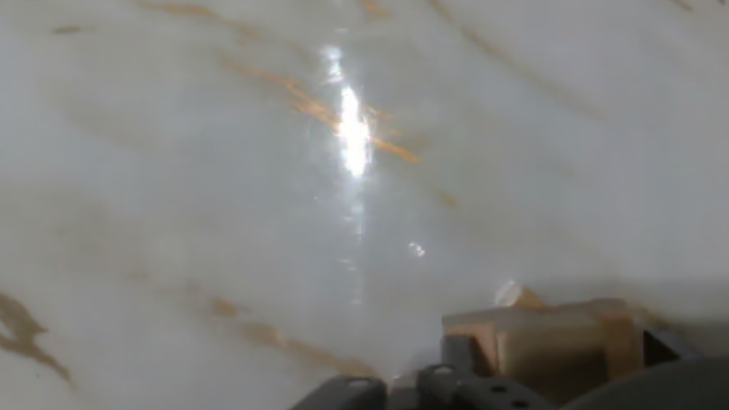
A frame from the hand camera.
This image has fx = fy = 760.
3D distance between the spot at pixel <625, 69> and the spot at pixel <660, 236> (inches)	3
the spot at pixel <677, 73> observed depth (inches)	11
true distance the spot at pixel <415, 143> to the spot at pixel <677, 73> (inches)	4
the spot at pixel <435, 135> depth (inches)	12
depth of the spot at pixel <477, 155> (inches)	12
